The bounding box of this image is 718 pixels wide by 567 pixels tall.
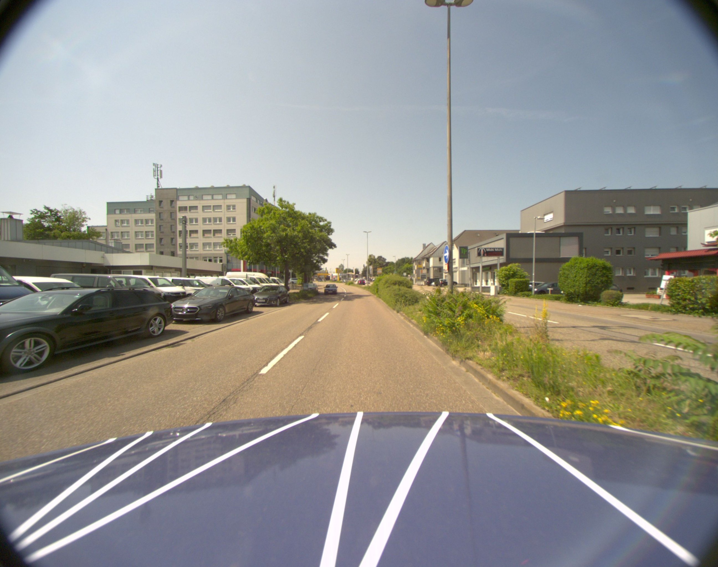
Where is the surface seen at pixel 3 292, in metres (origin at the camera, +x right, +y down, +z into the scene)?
(-11.37, 0.19, 8.03)

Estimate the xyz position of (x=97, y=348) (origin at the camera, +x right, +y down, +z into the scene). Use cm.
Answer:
(-610, 144, 586)

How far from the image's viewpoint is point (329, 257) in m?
34.7

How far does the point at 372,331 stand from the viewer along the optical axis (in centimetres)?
880

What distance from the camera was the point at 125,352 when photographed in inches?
254

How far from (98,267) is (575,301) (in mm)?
41330

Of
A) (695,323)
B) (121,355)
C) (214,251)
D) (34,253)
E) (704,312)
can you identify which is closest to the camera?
(121,355)

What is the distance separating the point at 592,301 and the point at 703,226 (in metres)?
22.8

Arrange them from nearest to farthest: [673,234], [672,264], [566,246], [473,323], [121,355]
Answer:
[473,323]
[121,355]
[672,264]
[566,246]
[673,234]

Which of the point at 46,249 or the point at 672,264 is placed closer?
the point at 46,249

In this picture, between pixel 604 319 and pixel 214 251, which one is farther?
pixel 214 251

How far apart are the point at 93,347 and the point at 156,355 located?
1.16 meters

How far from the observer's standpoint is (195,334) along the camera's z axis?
864cm

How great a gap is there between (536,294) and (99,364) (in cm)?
2607

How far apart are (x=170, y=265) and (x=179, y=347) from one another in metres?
25.2

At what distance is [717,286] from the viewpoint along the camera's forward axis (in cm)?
1004

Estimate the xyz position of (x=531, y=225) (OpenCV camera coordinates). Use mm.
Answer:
(28369, -10106, 41742)

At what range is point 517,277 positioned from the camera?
77.1 ft

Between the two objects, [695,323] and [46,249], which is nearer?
[695,323]

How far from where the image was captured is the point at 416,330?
8.24m

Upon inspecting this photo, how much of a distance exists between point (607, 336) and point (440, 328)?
5.73 m

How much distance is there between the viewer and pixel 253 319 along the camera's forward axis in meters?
12.2

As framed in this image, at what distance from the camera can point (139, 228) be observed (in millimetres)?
60936
